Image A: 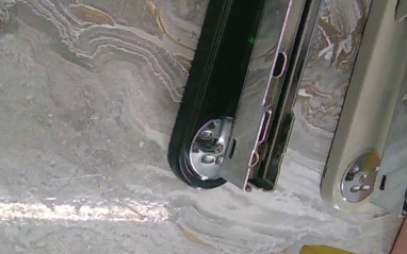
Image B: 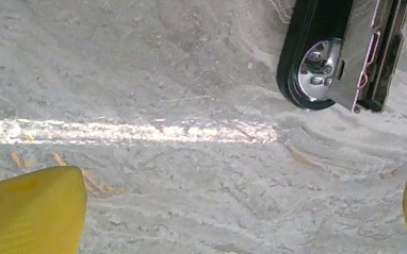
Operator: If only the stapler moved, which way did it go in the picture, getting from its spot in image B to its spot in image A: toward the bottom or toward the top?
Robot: Toward the bottom.
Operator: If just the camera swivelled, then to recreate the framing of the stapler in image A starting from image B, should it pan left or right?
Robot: Right.
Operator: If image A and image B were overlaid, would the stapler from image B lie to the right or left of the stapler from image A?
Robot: Right.
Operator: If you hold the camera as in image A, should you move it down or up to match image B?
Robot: Down.
